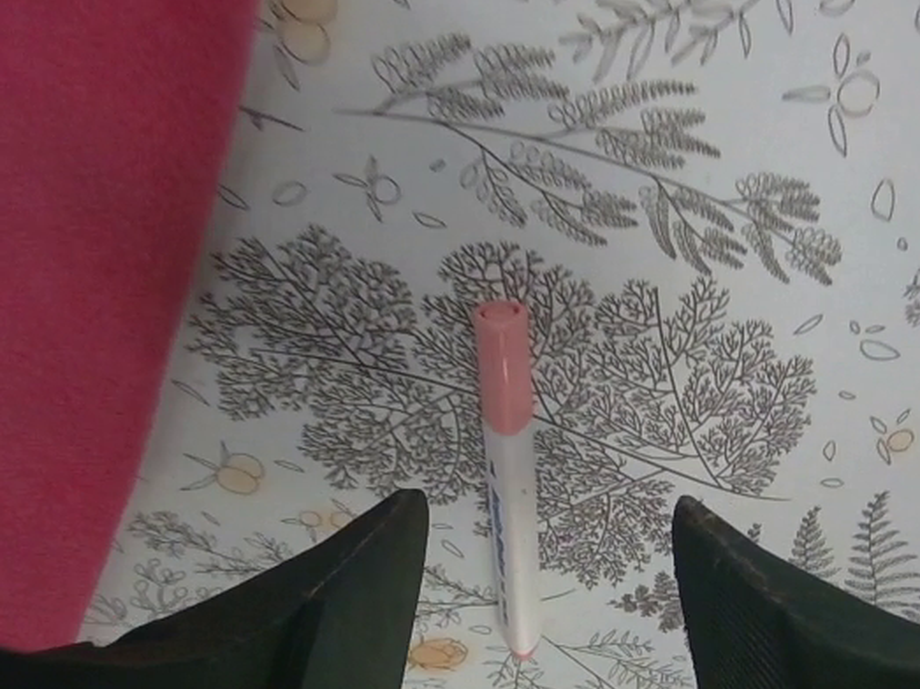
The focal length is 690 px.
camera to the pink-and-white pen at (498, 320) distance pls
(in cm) 15.7 centimeters.
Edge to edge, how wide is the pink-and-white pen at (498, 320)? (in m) Probably around 0.012 meters.
